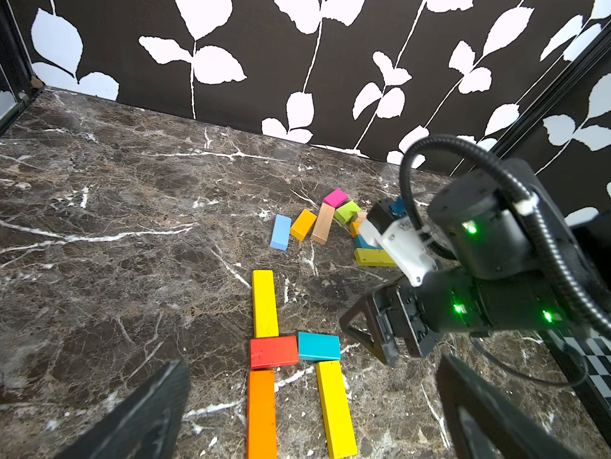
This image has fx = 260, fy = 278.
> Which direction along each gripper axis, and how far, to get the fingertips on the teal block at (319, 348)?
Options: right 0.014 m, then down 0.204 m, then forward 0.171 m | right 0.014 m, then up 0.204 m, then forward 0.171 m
right 0.014 m, then down 0.204 m, then forward 0.171 m
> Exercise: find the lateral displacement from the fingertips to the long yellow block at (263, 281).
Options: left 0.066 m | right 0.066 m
left 0.066 m
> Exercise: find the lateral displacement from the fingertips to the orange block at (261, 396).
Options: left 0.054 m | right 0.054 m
left 0.054 m
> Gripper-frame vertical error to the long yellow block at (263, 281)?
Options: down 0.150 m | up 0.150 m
down 0.150 m
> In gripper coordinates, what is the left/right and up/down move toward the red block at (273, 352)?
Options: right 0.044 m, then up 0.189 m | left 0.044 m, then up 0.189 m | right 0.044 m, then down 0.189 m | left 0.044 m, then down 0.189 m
left 0.044 m, then down 0.189 m
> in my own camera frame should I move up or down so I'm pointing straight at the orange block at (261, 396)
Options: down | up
down
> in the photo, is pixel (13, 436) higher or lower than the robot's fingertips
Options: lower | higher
lower
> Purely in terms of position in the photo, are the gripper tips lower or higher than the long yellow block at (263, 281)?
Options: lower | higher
lower
